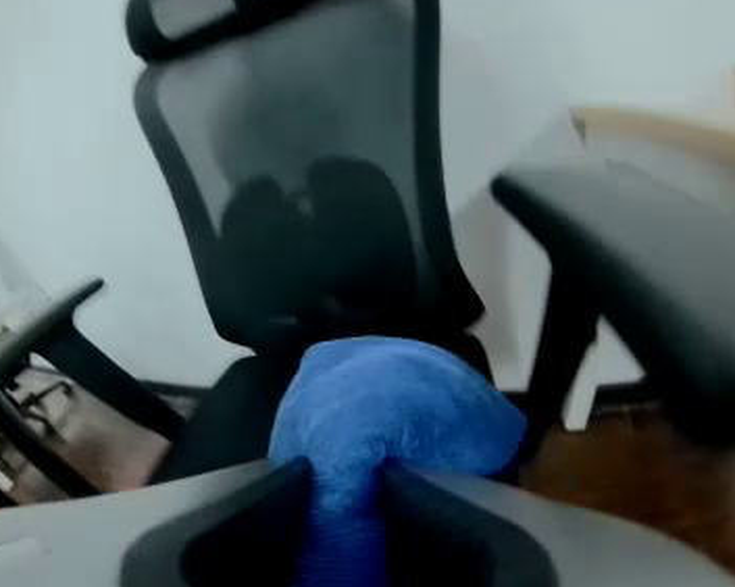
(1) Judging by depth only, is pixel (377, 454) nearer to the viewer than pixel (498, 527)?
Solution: no
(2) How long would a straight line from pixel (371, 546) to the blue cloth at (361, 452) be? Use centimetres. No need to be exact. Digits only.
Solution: 4
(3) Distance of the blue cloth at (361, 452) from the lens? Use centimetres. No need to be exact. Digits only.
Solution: 10
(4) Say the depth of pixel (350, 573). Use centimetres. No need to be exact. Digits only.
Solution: 9
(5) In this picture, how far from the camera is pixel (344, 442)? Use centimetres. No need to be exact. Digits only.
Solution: 10
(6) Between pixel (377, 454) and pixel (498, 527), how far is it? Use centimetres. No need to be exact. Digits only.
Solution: 5
